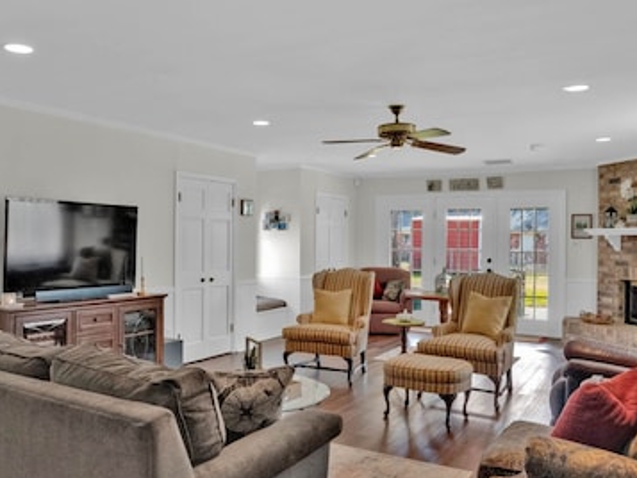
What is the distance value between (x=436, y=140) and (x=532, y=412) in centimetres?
278

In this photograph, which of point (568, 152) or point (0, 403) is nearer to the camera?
point (0, 403)

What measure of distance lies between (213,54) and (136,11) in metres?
0.69

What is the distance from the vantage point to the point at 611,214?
7760 mm

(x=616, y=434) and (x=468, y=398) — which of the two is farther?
(x=468, y=398)

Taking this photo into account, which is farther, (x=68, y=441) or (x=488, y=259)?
(x=488, y=259)

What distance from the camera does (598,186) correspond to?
8167 mm

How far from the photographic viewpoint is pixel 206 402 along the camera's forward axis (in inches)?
79.6

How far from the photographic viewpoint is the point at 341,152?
7297mm

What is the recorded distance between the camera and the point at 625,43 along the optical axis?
322 cm

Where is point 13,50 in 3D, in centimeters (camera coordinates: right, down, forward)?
(-171, -106, 342)

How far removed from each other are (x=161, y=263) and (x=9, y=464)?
162 inches

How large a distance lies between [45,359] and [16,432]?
1.00 feet

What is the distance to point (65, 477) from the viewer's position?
189cm

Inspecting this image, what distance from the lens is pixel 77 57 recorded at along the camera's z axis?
355 centimetres

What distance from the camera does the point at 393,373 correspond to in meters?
4.44

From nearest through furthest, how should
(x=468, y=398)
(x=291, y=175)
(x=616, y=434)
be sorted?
(x=616, y=434) → (x=468, y=398) → (x=291, y=175)

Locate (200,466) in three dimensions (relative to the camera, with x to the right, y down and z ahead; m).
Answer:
(-0.37, 0.72, 1.94)

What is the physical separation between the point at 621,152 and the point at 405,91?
402 centimetres

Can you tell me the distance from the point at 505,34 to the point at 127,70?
2236mm

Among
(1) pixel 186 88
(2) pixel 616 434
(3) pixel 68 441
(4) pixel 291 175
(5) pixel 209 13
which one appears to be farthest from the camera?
(4) pixel 291 175

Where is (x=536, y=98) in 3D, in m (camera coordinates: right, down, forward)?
(1.57, -1.01, 4.47)

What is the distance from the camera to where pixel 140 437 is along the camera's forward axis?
1736 millimetres
